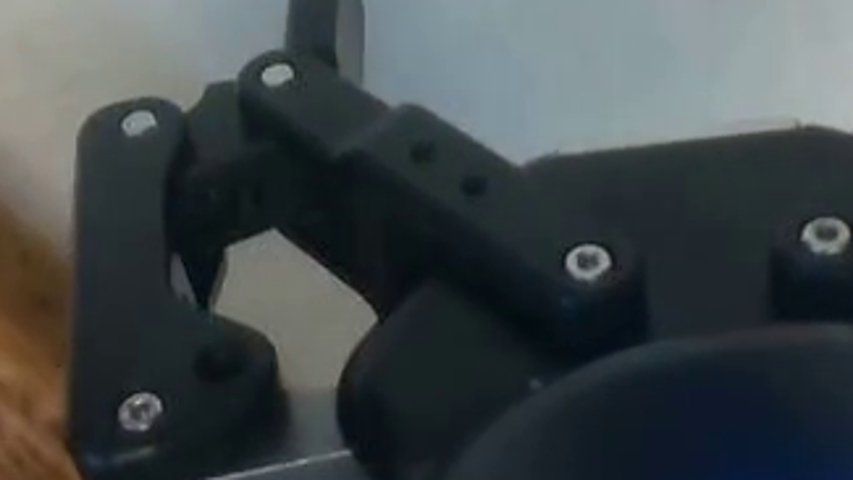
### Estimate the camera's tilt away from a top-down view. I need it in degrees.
41

